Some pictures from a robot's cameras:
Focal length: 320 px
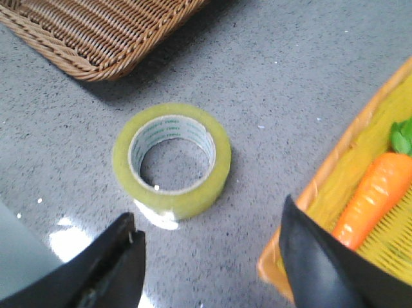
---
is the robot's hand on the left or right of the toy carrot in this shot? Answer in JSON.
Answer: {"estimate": "left"}
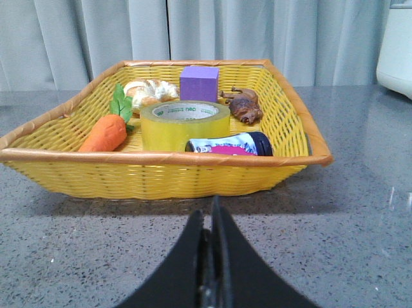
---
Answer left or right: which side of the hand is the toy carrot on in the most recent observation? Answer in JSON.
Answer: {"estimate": "left"}
